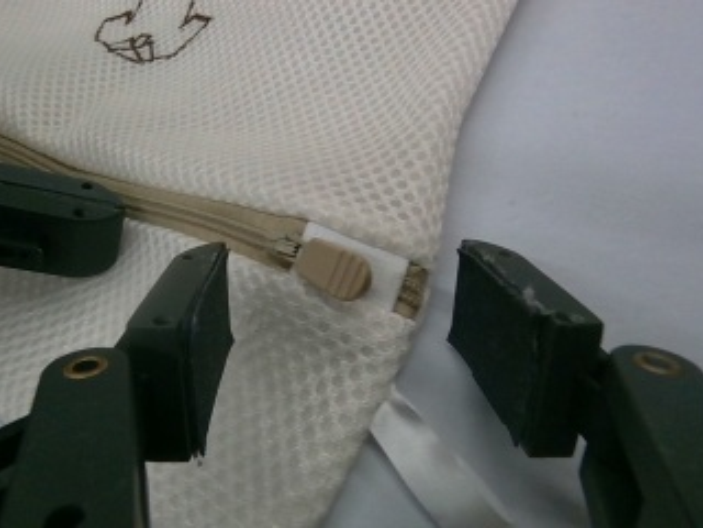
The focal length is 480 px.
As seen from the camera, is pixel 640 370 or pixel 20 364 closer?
pixel 640 370

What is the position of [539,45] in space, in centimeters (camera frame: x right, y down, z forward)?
(5.8, -6.8, 15.2)

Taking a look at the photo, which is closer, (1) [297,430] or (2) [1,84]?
(1) [297,430]

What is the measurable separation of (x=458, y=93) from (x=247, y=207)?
0.210 feet

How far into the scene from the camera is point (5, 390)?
0.380 feet

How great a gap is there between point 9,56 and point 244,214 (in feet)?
0.55

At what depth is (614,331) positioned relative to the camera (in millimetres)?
104

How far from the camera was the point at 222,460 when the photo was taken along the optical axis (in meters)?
0.09

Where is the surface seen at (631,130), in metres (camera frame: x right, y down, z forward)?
(0.072, -0.034, 0.128)

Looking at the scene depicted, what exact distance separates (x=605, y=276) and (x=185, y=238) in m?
0.10

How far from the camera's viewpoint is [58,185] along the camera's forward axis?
0.13 meters

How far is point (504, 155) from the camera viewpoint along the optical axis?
0.13 m

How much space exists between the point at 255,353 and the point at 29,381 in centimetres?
6.6

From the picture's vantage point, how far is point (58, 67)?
7.46 inches

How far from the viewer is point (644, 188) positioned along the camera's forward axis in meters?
0.12

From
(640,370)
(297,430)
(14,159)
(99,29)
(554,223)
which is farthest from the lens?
(99,29)

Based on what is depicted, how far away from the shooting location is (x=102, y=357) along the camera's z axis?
0.207ft
